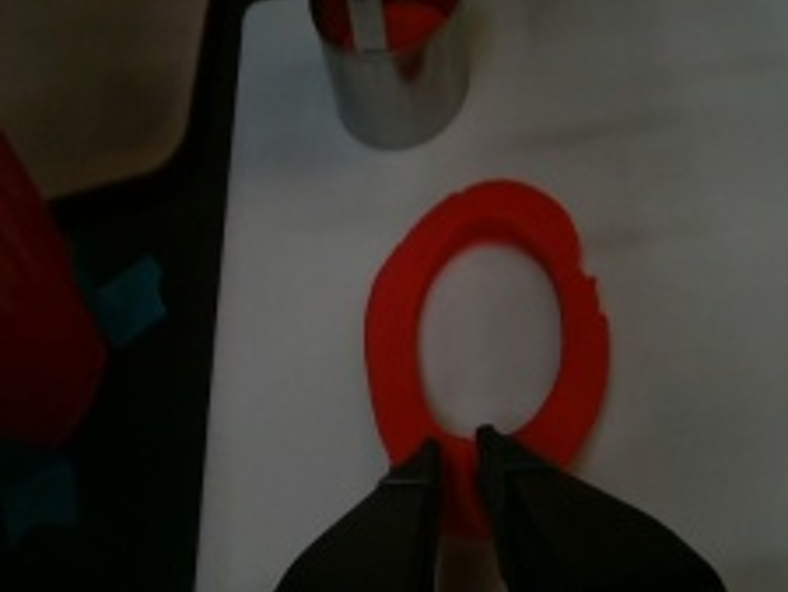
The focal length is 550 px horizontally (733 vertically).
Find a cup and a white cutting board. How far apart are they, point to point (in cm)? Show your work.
Cup: at (401, 82), depth ~ 19.1 cm
White cutting board: at (712, 106), depth ~ 20.6 cm
Gap in the image plane ~ 11.7 cm
Depth gap = 20.6 - 19.1 = 1.5 cm
Distance = sqrt(gap in the image plane**2 + depth gap**2) = sqrt(11.7**2 + 1.5**2) = 11.8 cm
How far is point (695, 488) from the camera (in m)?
0.158
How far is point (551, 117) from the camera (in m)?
0.213
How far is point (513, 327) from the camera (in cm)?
17.7
